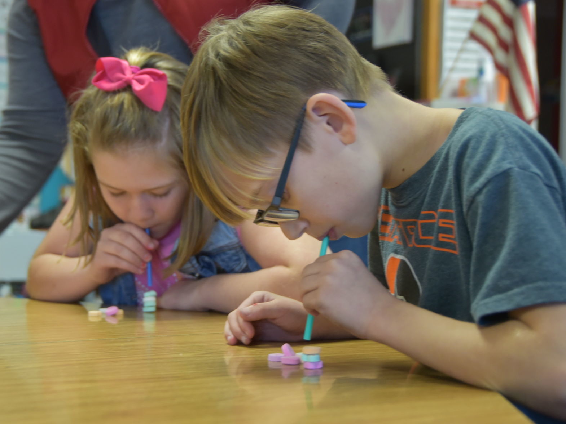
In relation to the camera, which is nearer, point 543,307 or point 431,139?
point 543,307

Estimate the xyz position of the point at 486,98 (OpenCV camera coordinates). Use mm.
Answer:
(1065, -598, 3174)

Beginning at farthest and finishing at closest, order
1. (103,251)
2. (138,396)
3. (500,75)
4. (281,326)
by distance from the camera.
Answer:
(500,75) → (103,251) → (281,326) → (138,396)

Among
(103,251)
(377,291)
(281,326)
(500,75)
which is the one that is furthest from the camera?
(500,75)

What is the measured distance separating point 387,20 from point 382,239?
9.28 feet

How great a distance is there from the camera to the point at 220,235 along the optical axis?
1.38 m

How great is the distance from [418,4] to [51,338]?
3.12 m

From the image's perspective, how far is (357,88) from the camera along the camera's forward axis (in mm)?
835

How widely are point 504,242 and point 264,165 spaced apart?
31cm

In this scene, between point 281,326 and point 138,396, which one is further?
point 281,326

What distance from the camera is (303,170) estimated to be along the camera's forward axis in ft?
2.60

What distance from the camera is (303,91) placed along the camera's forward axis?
2.59ft

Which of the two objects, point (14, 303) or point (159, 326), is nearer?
point (159, 326)

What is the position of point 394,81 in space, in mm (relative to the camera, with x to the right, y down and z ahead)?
(663, -775, 3580)

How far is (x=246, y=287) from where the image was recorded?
1.19 m

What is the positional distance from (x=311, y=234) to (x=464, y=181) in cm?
24

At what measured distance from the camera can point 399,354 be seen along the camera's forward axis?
0.79m

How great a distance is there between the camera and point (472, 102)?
3.12 metres

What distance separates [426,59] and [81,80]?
2.41m

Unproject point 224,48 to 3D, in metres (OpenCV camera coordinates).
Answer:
(-0.08, -0.23, 0.83)

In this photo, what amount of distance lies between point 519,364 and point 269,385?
0.25m

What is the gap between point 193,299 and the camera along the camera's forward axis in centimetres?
128

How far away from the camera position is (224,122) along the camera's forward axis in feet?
2.63
